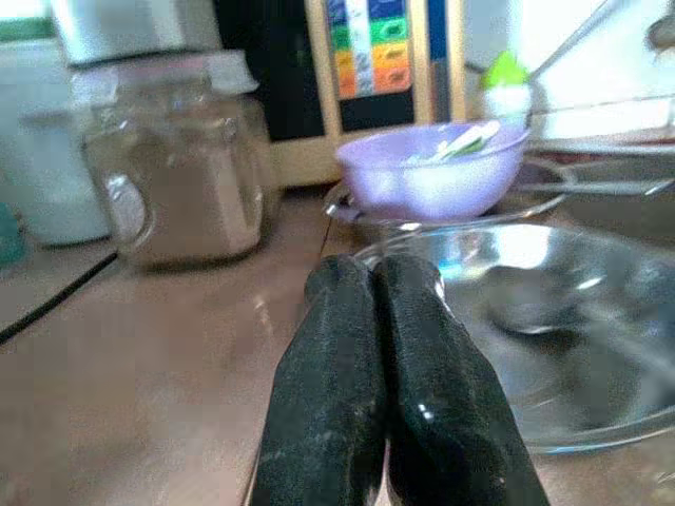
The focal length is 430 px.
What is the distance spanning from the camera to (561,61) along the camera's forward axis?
51.8cm

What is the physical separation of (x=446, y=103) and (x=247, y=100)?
0.19 metres

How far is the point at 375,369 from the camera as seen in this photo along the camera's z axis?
6.2cm

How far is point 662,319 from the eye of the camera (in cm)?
17.5

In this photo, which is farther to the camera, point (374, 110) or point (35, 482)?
point (374, 110)

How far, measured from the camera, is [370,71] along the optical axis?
38.6 centimetres

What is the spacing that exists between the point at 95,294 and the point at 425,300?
12.41 inches

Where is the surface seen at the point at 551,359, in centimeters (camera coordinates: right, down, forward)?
(9.3, 4.7, 18.4)

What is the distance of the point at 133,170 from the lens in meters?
0.29

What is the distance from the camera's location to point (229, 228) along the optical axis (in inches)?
12.31

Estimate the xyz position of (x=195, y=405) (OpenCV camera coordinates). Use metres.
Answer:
(-0.065, 0.070, 0.194)

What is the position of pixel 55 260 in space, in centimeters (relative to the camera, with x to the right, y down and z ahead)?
(-26.8, 0.7, 40.1)

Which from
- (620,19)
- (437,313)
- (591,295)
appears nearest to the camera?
(437,313)

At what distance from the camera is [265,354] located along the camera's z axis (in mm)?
222

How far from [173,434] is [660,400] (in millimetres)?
190

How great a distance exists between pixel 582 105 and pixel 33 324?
62.4cm

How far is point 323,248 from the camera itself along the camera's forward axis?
33.3 cm

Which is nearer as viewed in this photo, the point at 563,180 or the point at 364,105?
the point at 563,180

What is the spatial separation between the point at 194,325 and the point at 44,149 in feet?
0.88

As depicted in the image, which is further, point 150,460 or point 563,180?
point 563,180

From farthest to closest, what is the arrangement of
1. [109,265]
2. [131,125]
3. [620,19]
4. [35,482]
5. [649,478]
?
[620,19]
[109,265]
[131,125]
[35,482]
[649,478]

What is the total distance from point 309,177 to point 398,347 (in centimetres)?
37.8

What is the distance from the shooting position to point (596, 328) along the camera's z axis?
18.9cm
